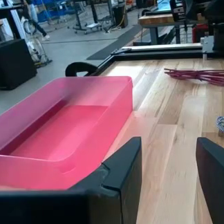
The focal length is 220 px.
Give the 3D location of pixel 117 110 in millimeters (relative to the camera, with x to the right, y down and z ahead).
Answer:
(11, -3, 389)

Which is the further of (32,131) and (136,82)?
(136,82)

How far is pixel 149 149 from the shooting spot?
338 mm

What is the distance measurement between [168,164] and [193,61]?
17.28 inches

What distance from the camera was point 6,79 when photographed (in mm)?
3269

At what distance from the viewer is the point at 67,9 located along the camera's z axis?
16.305 feet

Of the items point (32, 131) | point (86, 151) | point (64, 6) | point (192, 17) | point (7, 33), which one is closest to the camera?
point (86, 151)

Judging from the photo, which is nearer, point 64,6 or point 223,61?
point 223,61

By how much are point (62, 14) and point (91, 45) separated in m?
1.076

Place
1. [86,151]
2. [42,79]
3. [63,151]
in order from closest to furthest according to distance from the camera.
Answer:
[86,151] → [63,151] → [42,79]

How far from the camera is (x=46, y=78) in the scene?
3.427 m

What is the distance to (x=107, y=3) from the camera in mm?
4832

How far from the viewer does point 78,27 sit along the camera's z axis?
519.4cm

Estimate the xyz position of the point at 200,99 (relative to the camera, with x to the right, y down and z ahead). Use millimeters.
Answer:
(182, -27, 441)

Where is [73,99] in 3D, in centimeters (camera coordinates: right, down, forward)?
(-8.5, -2.8, 53.3)

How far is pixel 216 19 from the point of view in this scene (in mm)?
573

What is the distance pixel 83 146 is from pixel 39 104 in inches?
9.02

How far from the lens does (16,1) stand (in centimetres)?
397.9

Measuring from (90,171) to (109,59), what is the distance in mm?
515

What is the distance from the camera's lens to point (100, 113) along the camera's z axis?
0.475 m

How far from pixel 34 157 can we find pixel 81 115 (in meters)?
0.128

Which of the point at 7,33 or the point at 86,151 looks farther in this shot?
the point at 7,33

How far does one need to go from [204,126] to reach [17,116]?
0.333m
